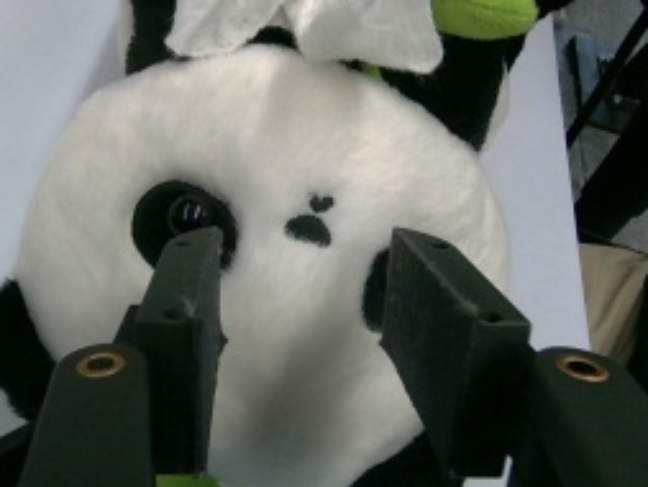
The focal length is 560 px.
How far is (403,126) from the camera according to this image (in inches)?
5.26

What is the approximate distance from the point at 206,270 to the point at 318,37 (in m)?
0.066

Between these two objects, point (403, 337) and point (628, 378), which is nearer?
point (628, 378)

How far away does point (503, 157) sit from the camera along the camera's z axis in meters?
0.293

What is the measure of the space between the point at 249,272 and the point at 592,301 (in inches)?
13.97

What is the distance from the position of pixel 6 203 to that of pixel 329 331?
0.159m

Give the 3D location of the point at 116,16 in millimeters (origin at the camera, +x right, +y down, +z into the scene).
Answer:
(-106, -116, 272)

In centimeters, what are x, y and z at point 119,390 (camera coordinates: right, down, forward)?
(-2.3, 1.7, 6.1)

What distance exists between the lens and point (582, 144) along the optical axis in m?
1.365

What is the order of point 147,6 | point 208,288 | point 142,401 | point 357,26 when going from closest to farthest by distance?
point 142,401, point 208,288, point 357,26, point 147,6

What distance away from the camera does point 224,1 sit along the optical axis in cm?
12.6

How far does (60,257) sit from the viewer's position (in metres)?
0.129

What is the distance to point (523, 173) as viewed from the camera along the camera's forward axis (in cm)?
29.2

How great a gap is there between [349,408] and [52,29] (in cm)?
23.7

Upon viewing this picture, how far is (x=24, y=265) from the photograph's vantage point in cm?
13.4

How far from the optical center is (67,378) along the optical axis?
0.062 metres

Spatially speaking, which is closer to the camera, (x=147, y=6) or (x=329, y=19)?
(x=329, y=19)

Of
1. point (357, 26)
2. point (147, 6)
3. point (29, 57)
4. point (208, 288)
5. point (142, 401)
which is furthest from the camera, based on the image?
point (29, 57)

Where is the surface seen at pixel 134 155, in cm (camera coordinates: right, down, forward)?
(-4.5, -2.1, 12.8)

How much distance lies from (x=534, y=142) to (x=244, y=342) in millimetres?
233

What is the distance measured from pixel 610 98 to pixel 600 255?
1167 millimetres

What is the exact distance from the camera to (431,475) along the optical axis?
14.9cm
